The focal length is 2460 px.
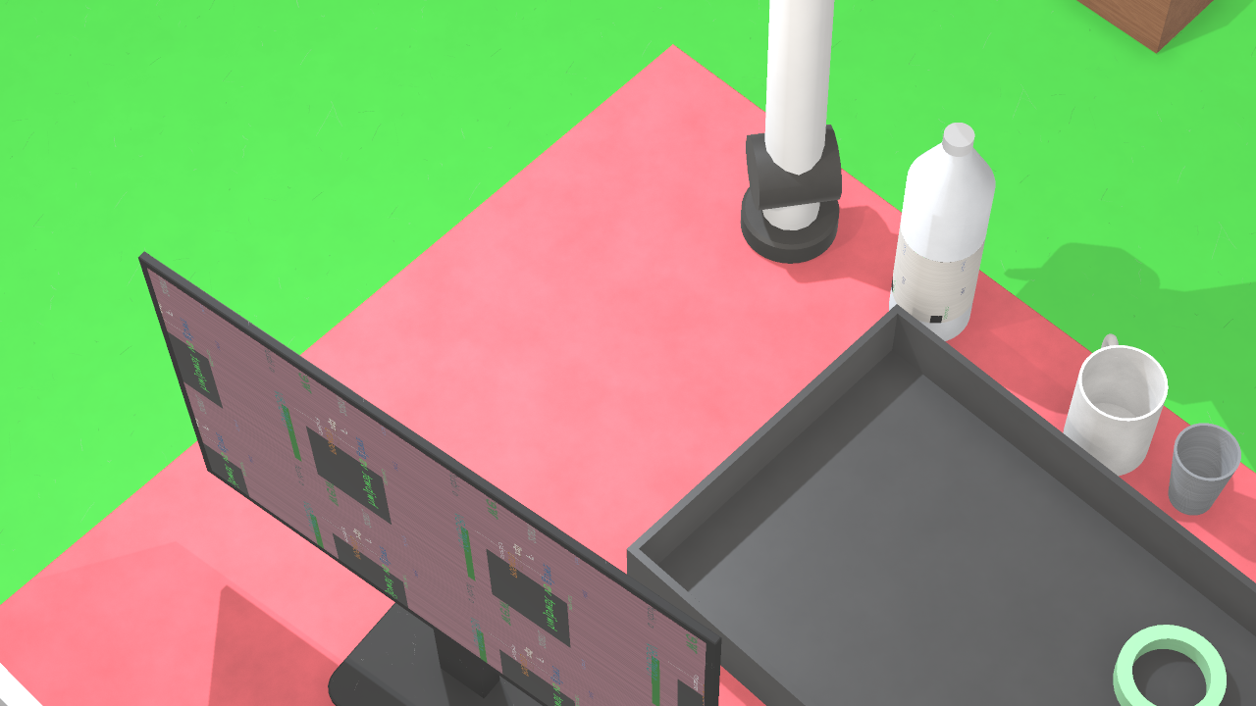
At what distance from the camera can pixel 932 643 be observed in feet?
7.988

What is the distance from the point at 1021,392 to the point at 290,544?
0.778 meters

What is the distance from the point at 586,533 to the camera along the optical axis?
2507 mm

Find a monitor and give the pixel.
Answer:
(422, 538)

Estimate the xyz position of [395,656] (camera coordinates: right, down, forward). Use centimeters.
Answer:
(-22.9, 30.0, 242.7)

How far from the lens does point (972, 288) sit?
2568 mm

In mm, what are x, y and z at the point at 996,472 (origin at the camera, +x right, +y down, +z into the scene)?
(380, 123, 2536)

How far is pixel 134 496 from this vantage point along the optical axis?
2536 millimetres

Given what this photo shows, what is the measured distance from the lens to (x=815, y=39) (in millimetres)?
2411

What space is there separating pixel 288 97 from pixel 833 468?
5.336 ft

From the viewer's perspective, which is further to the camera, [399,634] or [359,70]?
[359,70]

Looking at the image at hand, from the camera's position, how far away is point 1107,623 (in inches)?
96.23

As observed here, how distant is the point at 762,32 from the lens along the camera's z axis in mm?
3944

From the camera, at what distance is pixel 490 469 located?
254.8 cm

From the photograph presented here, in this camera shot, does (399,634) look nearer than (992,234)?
Yes

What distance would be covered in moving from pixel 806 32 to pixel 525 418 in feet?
1.664

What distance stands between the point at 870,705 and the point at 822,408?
332mm

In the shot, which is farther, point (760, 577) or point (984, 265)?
point (984, 265)
